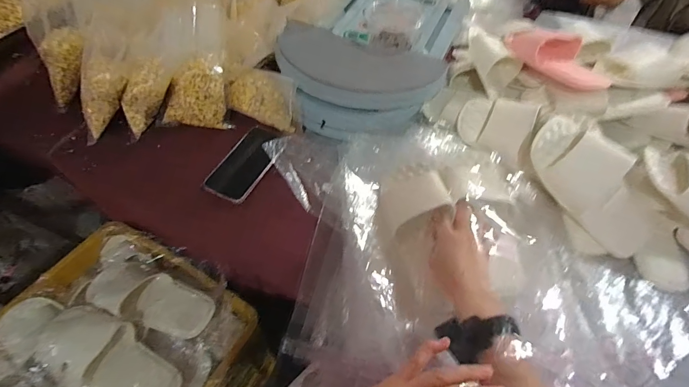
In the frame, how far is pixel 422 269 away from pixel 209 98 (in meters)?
0.47

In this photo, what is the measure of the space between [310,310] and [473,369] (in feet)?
0.84

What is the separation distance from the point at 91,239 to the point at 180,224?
0.676ft

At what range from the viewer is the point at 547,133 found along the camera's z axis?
1.711ft

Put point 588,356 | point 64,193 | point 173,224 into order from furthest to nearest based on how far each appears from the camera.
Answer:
point 64,193 → point 173,224 → point 588,356

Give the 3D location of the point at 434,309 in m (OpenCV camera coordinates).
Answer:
(0.122, 0.157, 0.482)

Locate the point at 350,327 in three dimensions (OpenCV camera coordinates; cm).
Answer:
(0.8, 18.4, 49.2)

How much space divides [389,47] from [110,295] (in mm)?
708

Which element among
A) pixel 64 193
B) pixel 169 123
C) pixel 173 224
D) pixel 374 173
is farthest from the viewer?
pixel 64 193

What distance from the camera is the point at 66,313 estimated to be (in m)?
0.66

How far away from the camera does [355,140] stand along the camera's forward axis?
0.63 meters

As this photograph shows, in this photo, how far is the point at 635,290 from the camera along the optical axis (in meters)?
0.51

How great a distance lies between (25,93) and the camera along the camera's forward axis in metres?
0.75

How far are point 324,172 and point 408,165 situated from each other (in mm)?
144

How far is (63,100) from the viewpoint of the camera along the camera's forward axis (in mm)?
674

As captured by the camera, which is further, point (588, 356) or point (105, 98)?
point (105, 98)

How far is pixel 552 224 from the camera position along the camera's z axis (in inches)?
21.15

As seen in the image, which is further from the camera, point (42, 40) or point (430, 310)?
point (42, 40)

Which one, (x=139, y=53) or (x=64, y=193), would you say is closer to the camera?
(x=139, y=53)

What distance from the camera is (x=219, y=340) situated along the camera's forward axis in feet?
2.30

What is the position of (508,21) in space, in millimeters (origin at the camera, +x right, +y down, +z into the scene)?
(399, -419, 869)

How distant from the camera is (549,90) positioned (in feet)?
2.06

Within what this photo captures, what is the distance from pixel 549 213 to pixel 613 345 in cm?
18.9
